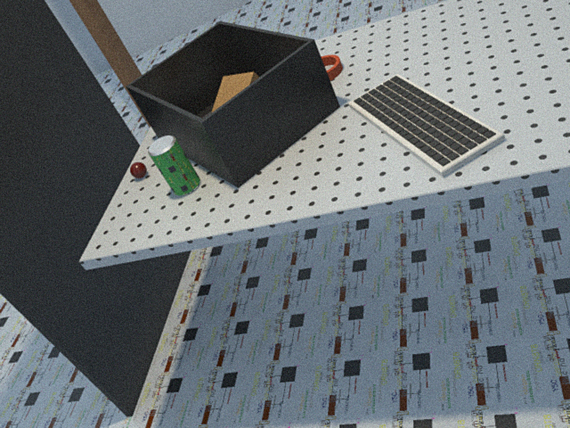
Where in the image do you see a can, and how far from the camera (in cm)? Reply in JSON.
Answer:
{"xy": [174, 165], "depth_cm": 126.7}

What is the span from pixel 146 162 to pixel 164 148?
0.894ft

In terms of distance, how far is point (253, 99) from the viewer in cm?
120.7

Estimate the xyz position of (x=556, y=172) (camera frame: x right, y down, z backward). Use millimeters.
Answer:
(432, -66, -959)

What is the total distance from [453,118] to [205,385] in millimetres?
1032

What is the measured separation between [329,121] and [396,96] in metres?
0.153

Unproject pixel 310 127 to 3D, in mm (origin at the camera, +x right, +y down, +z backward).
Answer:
(55, -189, -1314)

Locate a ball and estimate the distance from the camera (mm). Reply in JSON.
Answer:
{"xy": [138, 169], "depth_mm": 1426}

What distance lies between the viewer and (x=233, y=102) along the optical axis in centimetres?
118.3

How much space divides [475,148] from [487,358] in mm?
619

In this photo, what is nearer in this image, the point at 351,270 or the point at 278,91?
the point at 278,91

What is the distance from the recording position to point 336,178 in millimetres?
1154

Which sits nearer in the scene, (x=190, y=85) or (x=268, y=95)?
(x=268, y=95)

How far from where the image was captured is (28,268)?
1.464m

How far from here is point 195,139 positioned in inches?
50.16

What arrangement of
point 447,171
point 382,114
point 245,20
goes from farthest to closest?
1. point 245,20
2. point 382,114
3. point 447,171

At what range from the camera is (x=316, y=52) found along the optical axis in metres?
1.256

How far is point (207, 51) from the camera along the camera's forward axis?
60.68 inches

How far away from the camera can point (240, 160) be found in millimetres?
1240
